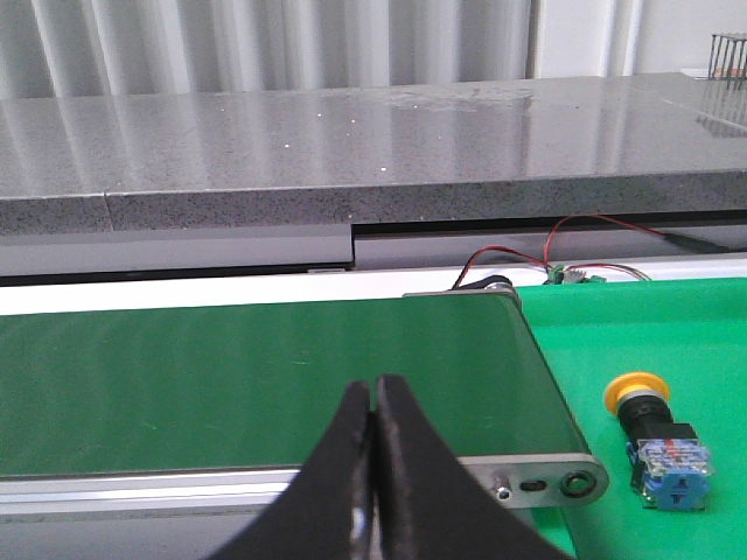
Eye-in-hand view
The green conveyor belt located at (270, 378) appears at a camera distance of 317 millimeters.
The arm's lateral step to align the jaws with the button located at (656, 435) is 154 millimeters to the right.
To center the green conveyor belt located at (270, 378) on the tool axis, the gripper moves 59 millimeters to the left and 98 millimeters down.
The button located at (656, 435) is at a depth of 319 millimeters.
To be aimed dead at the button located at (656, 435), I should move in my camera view down.
